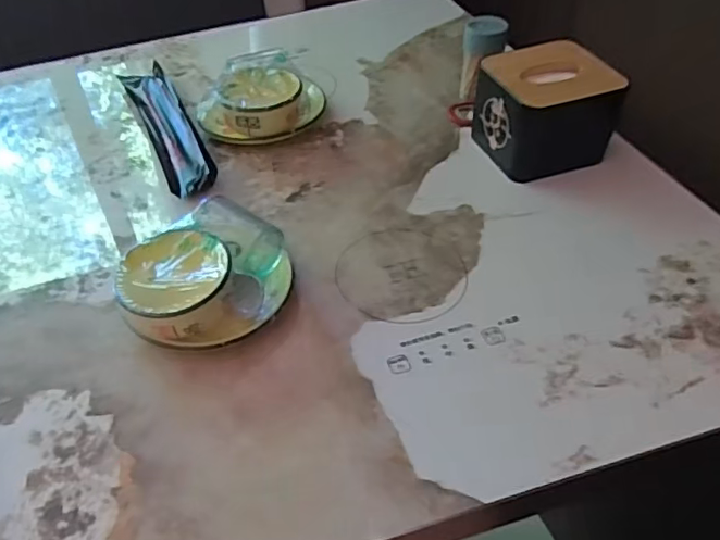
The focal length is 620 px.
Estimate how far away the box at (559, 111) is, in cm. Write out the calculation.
Endpoints: (473, 111), (621, 111)
Physical span ≈ 14.9 cm
Apparent span = 621 − 473 = 148 px
Depth = focal length × physical span ÷ apparent span = 620 × 14.9 ÷ 148 = 62.4 cm
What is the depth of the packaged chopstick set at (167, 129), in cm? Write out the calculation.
Endpoints: (145, 74), (201, 192)
Physical span ≈ 15.5 cm
Apparent span = √((201 − 145)² + (192 − 74)²) = 131 px
Depth = focal length × physical span ÷ apparent span = 620 × 15.5 ÷ 131 = 73.4 cm
